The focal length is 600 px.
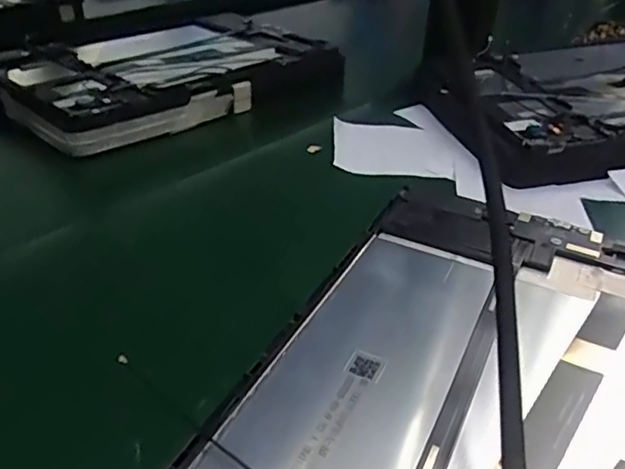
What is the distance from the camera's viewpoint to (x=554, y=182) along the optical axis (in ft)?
1.115

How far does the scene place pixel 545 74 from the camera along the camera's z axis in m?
0.413

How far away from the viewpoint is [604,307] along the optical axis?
213 millimetres

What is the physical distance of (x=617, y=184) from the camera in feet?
1.113

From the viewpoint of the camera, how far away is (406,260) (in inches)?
9.30

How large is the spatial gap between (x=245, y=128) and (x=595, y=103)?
24.6 cm

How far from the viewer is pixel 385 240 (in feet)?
0.809

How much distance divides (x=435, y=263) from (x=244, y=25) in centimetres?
38.3

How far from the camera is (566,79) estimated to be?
1.353 ft

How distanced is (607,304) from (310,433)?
12.3 cm

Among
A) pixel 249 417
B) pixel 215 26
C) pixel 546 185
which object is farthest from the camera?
pixel 215 26

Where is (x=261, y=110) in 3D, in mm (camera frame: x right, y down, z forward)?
(-38, -95, 458)

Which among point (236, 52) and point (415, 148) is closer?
point (415, 148)

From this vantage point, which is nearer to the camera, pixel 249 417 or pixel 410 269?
pixel 249 417

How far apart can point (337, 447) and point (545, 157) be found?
231mm

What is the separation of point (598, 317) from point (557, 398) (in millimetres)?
49

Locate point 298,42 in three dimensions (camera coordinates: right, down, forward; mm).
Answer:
(-11, -163, 503)

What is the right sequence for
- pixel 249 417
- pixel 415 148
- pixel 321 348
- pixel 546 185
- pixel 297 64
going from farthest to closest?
pixel 297 64, pixel 415 148, pixel 546 185, pixel 321 348, pixel 249 417

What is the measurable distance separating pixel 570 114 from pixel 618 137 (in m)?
0.032

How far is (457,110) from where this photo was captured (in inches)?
15.25

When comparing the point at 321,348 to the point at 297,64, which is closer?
the point at 321,348

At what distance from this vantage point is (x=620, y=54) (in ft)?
1.465

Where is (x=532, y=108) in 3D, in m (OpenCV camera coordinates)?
(0.140, -0.080, 0.368)
